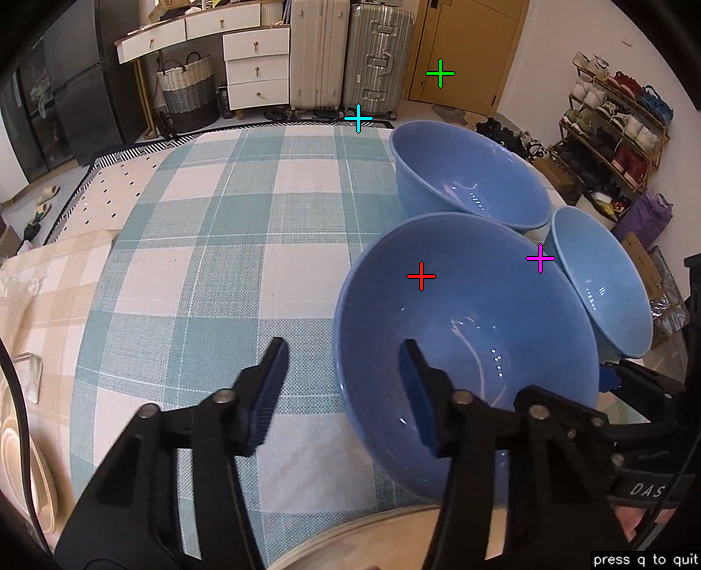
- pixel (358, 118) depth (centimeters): 165
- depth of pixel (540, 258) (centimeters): 16
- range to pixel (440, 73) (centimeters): 182
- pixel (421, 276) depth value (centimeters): 19
